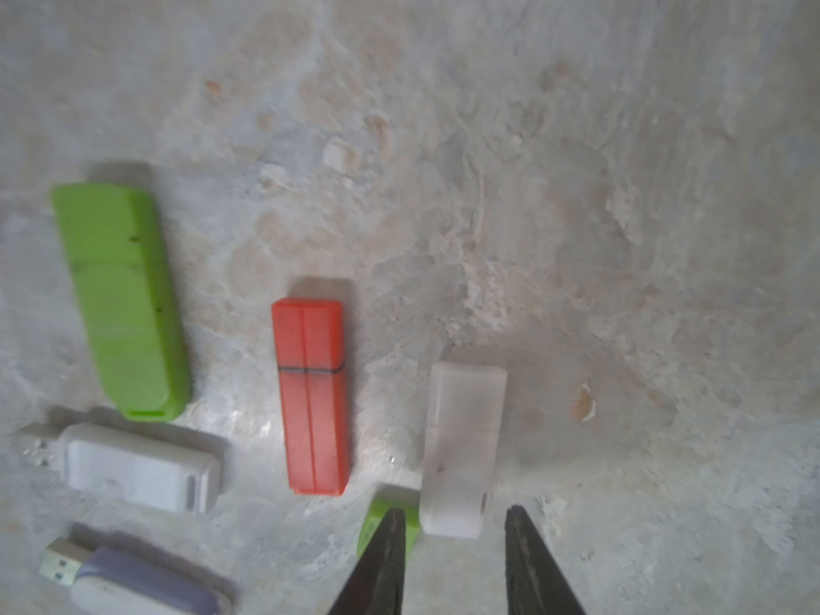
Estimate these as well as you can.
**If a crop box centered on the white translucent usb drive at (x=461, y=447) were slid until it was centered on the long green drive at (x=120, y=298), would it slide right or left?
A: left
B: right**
A

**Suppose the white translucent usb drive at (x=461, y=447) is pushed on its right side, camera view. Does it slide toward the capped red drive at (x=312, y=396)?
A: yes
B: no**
A

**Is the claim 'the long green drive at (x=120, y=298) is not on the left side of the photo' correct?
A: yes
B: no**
B

